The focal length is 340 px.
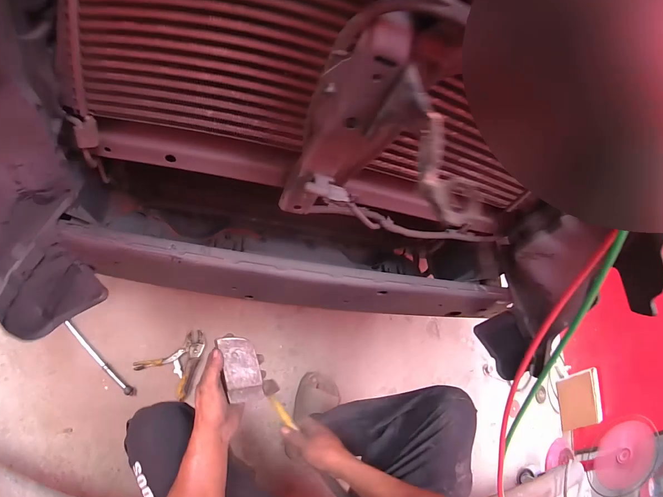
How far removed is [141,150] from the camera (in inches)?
13.75

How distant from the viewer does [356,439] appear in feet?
2.014

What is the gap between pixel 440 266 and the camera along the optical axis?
699 millimetres

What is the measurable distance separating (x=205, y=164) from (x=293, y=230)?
13.76 inches

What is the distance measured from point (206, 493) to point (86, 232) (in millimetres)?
386

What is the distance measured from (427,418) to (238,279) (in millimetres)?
418

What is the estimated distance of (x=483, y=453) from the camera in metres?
0.995

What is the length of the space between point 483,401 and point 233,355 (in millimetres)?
1047

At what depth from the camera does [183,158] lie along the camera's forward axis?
0.370m

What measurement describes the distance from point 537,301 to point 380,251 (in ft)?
1.230

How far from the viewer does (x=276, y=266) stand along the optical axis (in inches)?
17.04

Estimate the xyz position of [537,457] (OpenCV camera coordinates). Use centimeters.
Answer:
(89.4, 90.3, 105.1)

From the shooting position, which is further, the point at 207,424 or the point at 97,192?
the point at 97,192

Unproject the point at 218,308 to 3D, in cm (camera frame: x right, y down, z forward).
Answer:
(-33.6, 18.1, 96.8)

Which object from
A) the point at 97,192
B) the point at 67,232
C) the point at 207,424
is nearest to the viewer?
the point at 67,232

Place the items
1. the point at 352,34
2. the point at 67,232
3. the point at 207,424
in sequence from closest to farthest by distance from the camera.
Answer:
the point at 352,34 < the point at 67,232 < the point at 207,424

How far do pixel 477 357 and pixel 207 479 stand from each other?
1127 mm

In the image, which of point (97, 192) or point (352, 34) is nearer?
point (352, 34)

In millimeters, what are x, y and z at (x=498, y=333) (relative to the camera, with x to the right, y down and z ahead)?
(342, 176, 619)

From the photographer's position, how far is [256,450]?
0.774m

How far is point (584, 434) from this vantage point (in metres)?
1.105

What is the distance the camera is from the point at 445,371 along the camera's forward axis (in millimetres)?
1137
